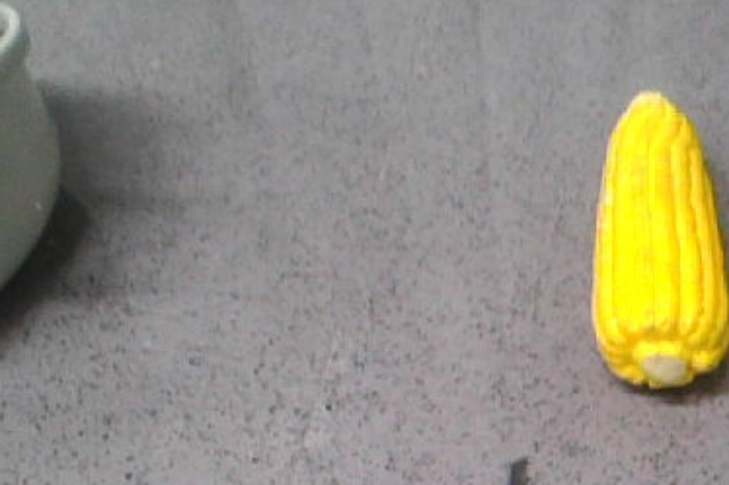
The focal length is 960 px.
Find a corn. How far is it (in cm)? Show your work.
Location: (657, 285)
Endpoints: (595, 239), (720, 239)
Apparent size = 720 - 595 = 125 px
Actual size ~ 4.9 cm
Distance from the camera = focal length * actual size / apparent size = 960 * 4.9 / 125 = 37.6 cm
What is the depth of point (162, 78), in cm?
56.3
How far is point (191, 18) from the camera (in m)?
0.615
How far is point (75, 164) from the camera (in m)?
0.505
